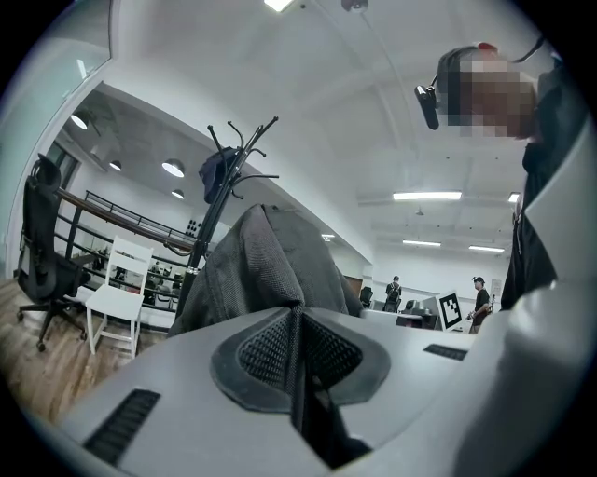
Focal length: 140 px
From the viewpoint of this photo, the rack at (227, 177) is 0.52 metres away.
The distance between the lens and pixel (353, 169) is 2.96 metres.
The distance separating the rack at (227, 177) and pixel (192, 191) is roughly 5.99 metres.
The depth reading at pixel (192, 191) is 4.80 metres.
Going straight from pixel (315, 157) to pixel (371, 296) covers 5.65 metres.
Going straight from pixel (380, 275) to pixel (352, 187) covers 3.89 metres.
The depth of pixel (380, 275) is 5.23 metres.
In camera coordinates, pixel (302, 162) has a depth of 2.31 metres.
